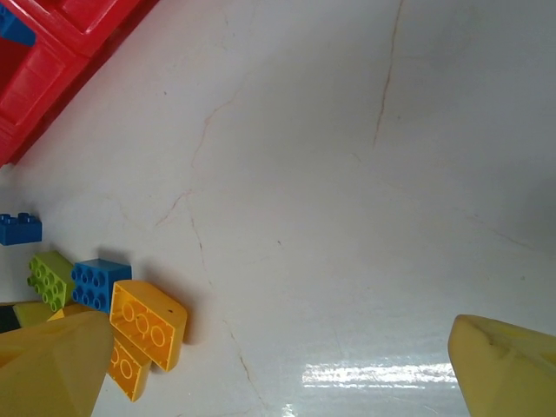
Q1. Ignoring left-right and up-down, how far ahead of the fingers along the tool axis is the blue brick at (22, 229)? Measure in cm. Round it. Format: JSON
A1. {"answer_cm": 21}

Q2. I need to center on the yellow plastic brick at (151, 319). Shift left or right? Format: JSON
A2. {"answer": "left"}

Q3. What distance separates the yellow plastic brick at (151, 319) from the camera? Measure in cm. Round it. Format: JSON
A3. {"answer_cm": 21}

